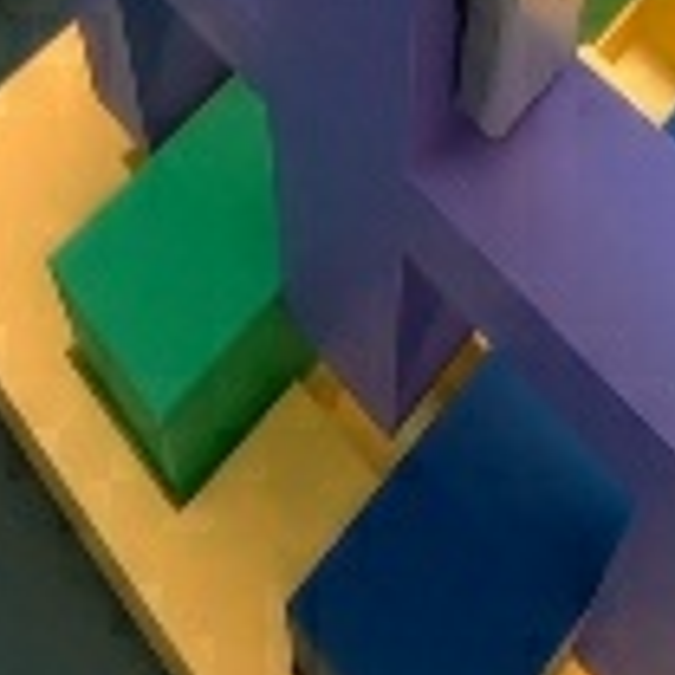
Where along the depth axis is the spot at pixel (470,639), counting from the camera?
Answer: It's 176 mm away.
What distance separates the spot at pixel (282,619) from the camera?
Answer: Somewhere near 208 mm.
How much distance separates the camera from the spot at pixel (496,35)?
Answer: Somewhere near 124 mm.
